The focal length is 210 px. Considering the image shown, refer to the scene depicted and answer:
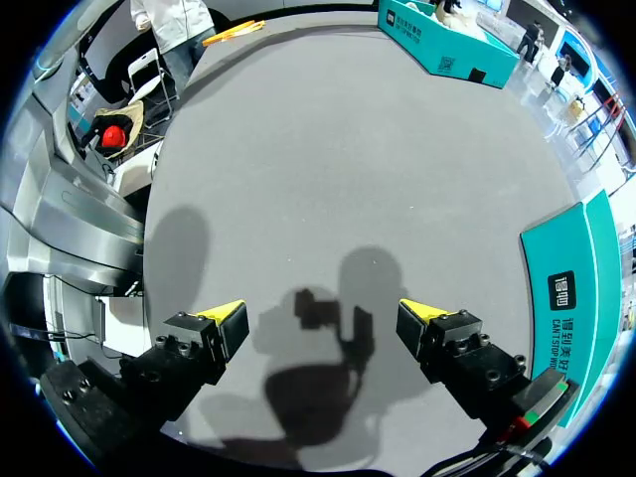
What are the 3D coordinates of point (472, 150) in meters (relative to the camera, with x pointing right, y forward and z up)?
(0.260, 0.280, 0.136)

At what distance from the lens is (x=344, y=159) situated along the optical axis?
0.28m

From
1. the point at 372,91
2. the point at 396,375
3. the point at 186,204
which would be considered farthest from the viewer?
the point at 372,91

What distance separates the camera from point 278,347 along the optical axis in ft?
0.70

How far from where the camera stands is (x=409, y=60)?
37.1 cm

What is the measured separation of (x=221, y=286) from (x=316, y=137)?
0.25 metres

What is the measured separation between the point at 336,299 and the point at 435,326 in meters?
0.17

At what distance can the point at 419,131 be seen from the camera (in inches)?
11.56

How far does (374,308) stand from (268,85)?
436mm

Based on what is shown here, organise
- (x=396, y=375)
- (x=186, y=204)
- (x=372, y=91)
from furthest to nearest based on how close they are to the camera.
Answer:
1. (x=372, y=91)
2. (x=186, y=204)
3. (x=396, y=375)

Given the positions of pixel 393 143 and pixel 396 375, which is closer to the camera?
pixel 396 375

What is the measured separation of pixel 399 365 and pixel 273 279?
0.18 meters

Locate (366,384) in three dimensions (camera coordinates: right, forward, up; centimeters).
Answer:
(5.1, 19.4, -18.2)

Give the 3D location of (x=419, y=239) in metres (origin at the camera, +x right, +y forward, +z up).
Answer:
(0.121, 0.242, -0.014)

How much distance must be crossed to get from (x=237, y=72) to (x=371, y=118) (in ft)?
1.21

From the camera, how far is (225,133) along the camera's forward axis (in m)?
0.32

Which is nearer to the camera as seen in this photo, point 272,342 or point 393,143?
point 272,342

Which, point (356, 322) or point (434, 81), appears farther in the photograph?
point (434, 81)

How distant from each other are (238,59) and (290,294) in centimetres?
61.3

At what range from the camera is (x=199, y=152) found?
30.7 centimetres

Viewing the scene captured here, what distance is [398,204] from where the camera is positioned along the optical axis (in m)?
0.26

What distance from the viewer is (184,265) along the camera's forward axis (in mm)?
248

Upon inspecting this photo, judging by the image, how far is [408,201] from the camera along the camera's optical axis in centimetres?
25.8
